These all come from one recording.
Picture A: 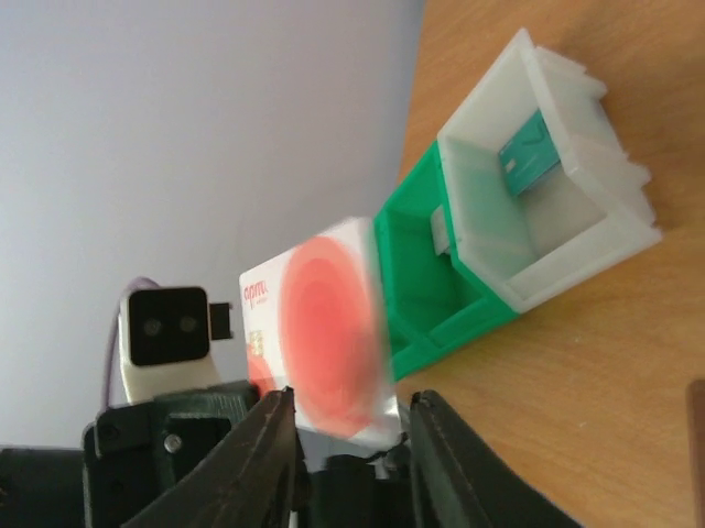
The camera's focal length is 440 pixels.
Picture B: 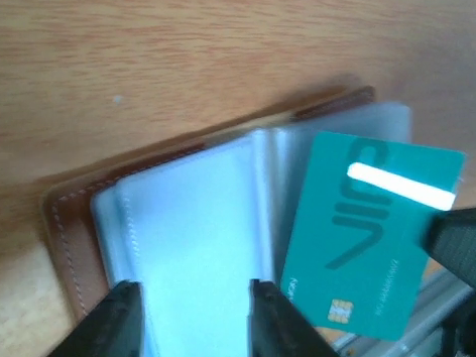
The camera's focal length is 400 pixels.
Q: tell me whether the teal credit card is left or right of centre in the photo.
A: right
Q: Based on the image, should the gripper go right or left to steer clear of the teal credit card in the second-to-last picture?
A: left
